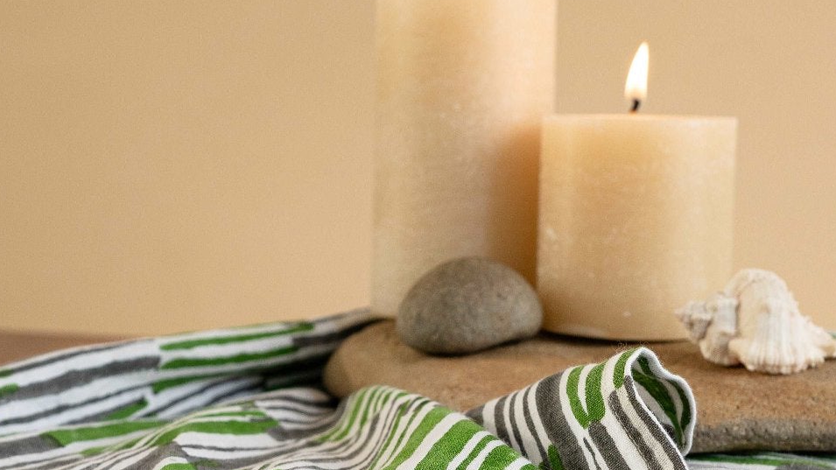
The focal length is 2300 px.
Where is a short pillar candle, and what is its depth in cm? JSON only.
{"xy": [632, 220], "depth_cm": 89.2}
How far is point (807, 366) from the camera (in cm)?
83.5
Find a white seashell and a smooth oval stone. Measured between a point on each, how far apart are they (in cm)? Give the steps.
White seashell: pixel (761, 327), depth ≈ 83.0 cm
Smooth oval stone: pixel (468, 307), depth ≈ 89.8 cm
Gap in the image plane ≈ 10.0 cm
Depth gap = 89.8 - 83.0 = 6.8 cm
Total distance = √(gap in the image plane² + depth gap²) = √(10.0² + 6.8²) = 12.1 cm
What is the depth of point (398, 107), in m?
0.95
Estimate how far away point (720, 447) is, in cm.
79.1
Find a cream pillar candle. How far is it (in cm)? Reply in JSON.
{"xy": [458, 122], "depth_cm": 94.3}
